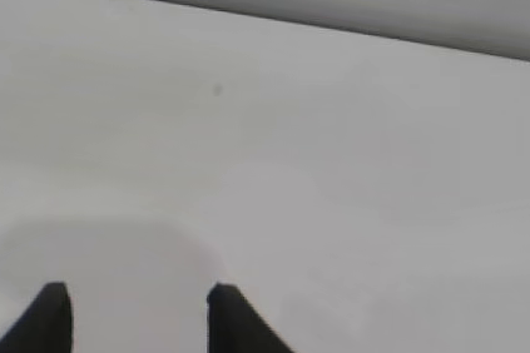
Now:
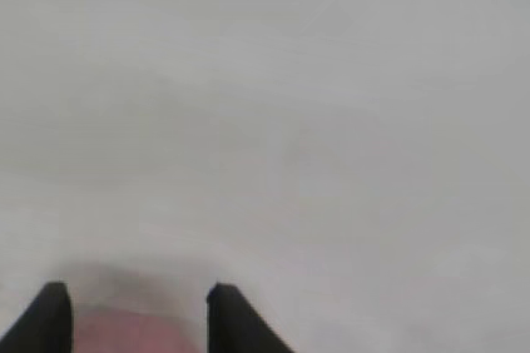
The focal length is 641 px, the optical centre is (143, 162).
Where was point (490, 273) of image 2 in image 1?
out of view
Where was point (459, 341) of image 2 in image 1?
out of view
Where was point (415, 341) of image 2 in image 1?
out of view
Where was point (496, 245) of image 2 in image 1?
out of view
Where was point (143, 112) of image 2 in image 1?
out of view
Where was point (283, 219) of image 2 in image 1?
out of view
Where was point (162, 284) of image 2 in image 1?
out of view
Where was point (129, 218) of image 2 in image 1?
out of view
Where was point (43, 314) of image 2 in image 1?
on the gripper
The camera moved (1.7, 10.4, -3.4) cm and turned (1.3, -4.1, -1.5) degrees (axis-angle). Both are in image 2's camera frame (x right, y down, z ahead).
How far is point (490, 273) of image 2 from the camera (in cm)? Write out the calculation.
Same point in image 1: out of view, so can't triangulate
Depth by eye ≈ 24.5 cm
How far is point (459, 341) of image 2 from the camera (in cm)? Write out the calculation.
Same point in image 1: out of view, so can't triangulate
Depth by eye ≈ 23.8 cm
